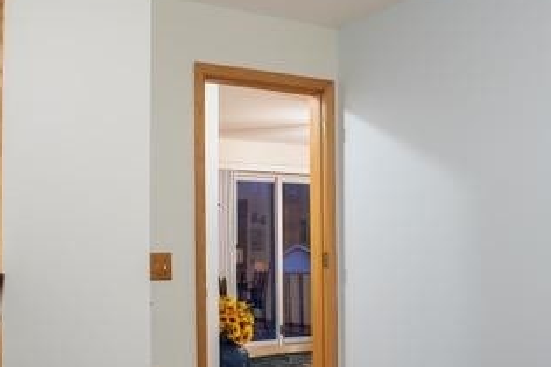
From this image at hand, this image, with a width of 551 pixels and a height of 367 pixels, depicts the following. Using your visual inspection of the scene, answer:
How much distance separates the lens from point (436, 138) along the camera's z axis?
368cm

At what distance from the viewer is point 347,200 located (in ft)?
13.9

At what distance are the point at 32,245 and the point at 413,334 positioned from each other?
1.94 metres

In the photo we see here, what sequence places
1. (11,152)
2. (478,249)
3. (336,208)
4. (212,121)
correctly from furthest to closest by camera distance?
(212,121) > (336,208) > (478,249) > (11,152)

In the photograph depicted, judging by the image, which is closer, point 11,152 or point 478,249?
point 11,152

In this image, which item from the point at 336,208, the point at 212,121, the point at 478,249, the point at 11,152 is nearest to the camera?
the point at 11,152

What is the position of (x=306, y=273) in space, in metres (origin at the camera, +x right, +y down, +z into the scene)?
(0.39, 1.11, 8.95)

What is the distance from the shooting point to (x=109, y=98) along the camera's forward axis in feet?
9.72

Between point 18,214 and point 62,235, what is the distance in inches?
6.8

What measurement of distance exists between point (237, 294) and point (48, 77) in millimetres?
5748

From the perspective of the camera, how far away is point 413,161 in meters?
3.80

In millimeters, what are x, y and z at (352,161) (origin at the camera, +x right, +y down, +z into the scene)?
(447, -123, 4226)

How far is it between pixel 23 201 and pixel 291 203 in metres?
6.21

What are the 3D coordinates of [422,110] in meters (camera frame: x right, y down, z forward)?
(0.76, -0.37, 3.79)

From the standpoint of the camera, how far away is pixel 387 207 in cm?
394

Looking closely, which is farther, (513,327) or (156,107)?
(156,107)

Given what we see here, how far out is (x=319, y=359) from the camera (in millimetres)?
4244

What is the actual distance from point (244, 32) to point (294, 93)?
48cm

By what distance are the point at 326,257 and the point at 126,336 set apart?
1641 mm

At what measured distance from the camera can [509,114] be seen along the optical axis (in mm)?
3305

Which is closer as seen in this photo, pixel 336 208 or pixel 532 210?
pixel 532 210

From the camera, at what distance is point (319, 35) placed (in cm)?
438

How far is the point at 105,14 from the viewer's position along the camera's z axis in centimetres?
299
